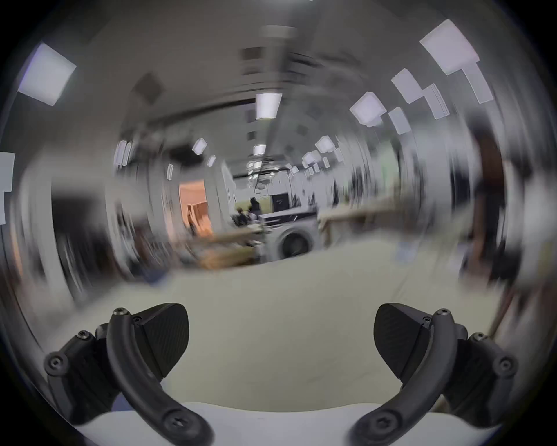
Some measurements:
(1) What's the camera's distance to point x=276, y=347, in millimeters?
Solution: approx. 393 mm
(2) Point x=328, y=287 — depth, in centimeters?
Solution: approx. 78.2 cm
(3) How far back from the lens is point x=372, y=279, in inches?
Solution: approx. 32.9 in
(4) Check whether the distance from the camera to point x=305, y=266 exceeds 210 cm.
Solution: nope
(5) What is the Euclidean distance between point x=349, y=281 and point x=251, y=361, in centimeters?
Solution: approx. 68.9 cm
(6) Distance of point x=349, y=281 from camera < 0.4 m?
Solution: nope
